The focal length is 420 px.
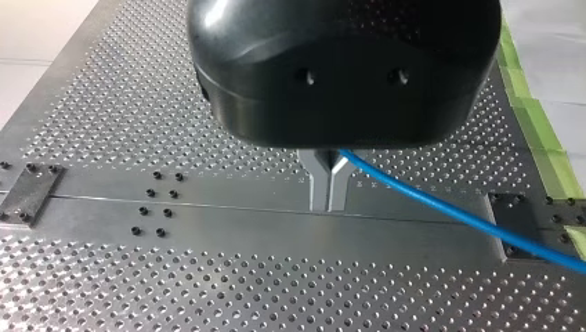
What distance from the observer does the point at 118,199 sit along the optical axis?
548mm

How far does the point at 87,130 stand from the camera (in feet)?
2.069

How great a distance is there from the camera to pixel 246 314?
451 mm

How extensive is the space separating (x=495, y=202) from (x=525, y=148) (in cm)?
13.3

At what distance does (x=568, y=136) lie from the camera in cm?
64.8

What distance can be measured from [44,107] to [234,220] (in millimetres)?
381

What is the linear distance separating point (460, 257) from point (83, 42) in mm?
741

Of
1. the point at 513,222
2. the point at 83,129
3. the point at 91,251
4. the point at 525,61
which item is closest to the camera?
the point at 91,251

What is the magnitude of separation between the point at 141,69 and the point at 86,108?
0.121m

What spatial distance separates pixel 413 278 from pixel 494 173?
218 millimetres

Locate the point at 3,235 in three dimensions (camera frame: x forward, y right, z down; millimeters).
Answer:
(508, -356, 69)

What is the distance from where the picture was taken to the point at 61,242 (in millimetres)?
505

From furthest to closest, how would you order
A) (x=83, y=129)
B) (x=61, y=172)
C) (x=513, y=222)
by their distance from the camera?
(x=83, y=129), (x=61, y=172), (x=513, y=222)

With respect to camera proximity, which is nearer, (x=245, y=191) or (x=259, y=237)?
(x=259, y=237)

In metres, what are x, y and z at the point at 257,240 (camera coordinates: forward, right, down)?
(0.513, -0.049, 0.074)

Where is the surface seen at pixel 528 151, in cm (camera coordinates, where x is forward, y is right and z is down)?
(62.3, 34.1, -4.1)

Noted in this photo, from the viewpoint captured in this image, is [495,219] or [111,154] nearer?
[495,219]

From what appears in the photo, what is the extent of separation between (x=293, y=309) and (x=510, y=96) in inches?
20.53

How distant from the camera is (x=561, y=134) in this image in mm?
649

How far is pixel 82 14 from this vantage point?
2.819 feet

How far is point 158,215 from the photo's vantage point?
534 millimetres

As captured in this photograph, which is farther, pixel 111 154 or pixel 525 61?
pixel 525 61

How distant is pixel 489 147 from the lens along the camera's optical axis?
627 mm
